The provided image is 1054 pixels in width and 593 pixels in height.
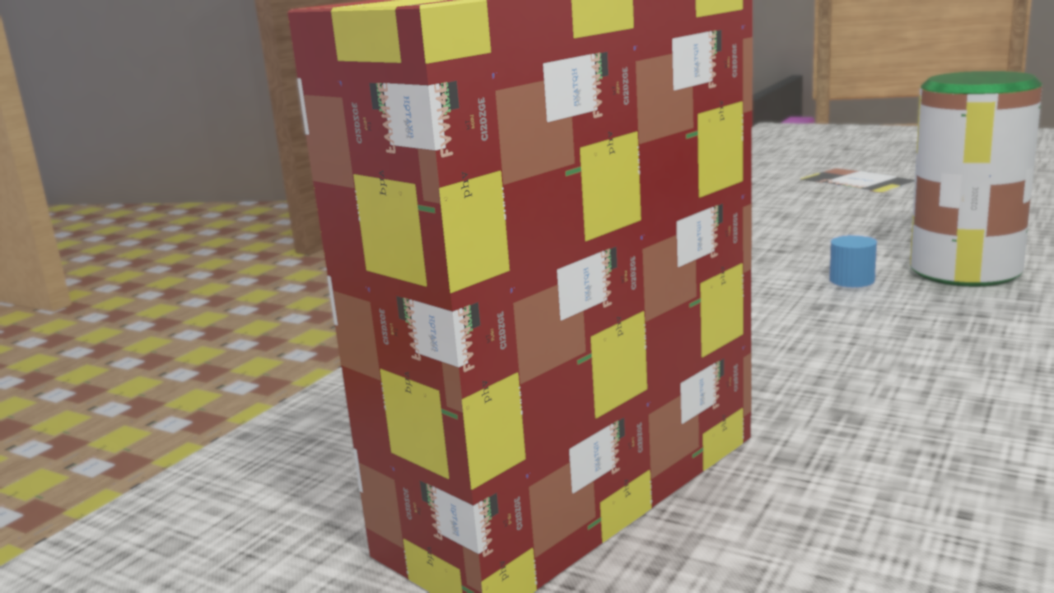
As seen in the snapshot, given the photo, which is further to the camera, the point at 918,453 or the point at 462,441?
the point at 918,453

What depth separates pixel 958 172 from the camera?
1.873 feet

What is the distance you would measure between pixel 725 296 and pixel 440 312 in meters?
0.150

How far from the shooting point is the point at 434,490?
12.77 inches

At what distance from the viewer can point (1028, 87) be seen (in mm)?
552

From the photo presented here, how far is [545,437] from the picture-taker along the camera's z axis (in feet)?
1.085

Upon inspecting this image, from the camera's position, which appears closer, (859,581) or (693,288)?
(859,581)

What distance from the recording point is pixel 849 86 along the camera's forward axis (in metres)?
2.104

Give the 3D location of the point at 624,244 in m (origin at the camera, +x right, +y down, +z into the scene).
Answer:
(0.034, -0.018, 0.343)

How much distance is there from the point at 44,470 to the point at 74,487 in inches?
4.58

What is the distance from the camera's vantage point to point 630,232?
1.128 ft

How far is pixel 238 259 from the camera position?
3.184 meters

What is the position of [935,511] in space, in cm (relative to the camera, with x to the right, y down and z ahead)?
(15.6, 8.2, 37.2)

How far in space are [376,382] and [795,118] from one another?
2.425 m

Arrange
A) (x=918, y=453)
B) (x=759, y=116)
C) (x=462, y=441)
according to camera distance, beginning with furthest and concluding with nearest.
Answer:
(x=759, y=116)
(x=918, y=453)
(x=462, y=441)

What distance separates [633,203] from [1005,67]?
1985 mm

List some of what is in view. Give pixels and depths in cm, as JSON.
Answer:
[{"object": "card", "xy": [859, 179], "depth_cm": 86.0}, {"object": "can", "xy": [974, 176], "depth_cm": 56.7}]

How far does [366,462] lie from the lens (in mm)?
351
